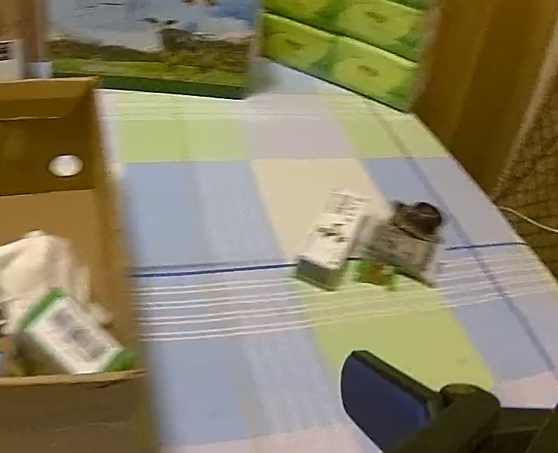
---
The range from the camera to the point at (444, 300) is 54.4 cm.
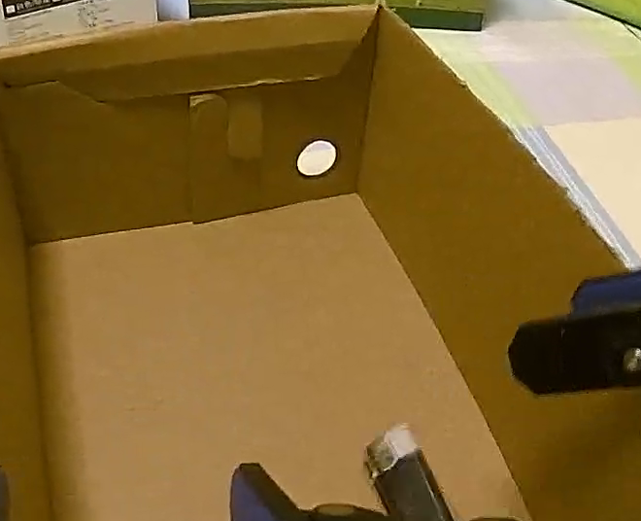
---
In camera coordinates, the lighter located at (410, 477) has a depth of 31.1 cm.
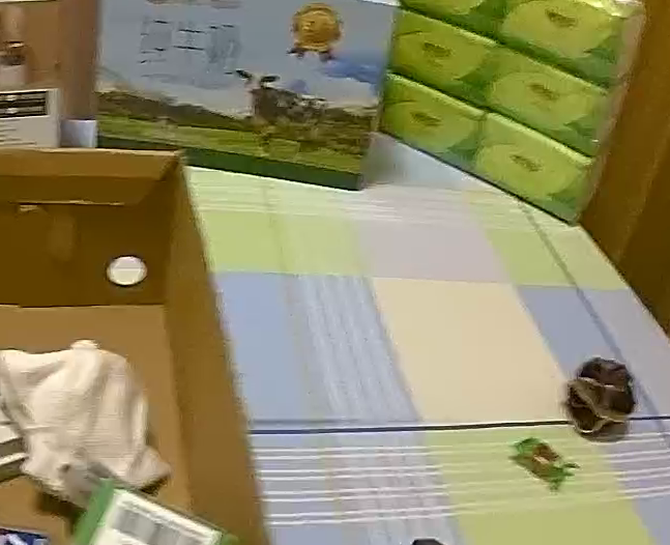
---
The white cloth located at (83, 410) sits 39.2 cm from the camera.
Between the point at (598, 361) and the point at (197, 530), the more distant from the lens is the point at (598, 361).
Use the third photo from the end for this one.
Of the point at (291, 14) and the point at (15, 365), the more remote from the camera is the point at (291, 14).
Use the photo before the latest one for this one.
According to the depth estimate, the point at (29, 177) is 36.4 cm from the camera.
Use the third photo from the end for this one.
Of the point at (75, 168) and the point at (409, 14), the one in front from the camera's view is the point at (75, 168).
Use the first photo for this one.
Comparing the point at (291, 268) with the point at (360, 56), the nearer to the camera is the point at (291, 268).
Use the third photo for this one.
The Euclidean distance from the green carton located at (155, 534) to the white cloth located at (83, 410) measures 14.3 cm.
